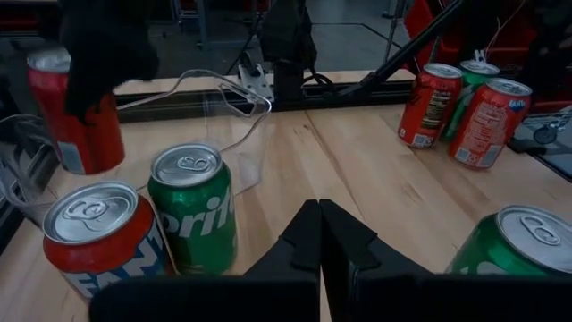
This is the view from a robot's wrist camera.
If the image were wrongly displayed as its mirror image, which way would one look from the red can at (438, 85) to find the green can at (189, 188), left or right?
right

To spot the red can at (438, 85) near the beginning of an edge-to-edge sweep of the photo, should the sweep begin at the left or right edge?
right

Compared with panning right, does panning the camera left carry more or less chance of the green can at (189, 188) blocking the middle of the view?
more

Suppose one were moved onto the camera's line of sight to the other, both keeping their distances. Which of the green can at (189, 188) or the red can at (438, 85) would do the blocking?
the green can

